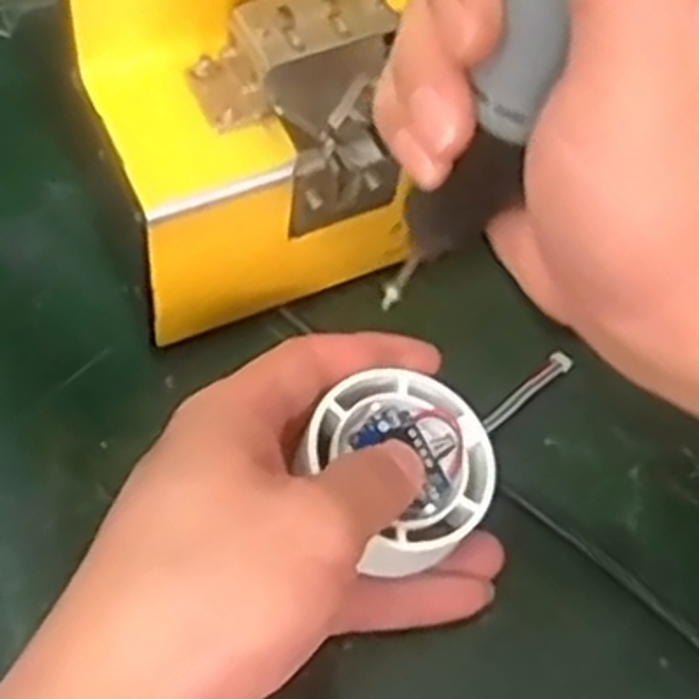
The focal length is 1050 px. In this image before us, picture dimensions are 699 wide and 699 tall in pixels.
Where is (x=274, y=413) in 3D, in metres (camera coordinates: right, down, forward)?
(-0.020, 0.016, 0.278)

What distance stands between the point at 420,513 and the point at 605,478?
78 millimetres

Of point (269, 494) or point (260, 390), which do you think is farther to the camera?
point (260, 390)

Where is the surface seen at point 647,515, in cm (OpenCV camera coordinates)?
(9.2, 5.1, 33.7)

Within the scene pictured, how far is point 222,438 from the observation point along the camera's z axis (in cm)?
25.3

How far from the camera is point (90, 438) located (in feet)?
1.082

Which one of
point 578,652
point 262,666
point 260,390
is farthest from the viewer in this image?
point 578,652

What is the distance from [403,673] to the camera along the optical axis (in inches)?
12.23

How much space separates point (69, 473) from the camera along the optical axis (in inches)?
12.69

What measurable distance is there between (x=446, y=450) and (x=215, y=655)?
109mm

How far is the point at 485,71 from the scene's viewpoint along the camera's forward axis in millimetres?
213

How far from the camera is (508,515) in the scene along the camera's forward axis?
33.3 cm

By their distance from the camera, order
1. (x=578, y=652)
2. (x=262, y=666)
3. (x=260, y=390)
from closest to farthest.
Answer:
1. (x=262, y=666)
2. (x=260, y=390)
3. (x=578, y=652)

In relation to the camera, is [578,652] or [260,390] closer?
[260,390]

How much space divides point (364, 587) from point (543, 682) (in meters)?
0.057

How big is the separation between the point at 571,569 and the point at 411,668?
0.056 metres

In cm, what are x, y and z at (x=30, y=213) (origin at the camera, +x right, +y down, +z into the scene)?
(-11.4, -4.9, 36.8)

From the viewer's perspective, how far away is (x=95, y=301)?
35.4 cm

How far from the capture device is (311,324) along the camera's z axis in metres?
0.364

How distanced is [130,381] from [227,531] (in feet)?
0.401

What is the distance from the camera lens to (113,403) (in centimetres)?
33.8

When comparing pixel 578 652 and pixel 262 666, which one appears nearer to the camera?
pixel 262 666

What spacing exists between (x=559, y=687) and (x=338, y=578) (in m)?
0.102
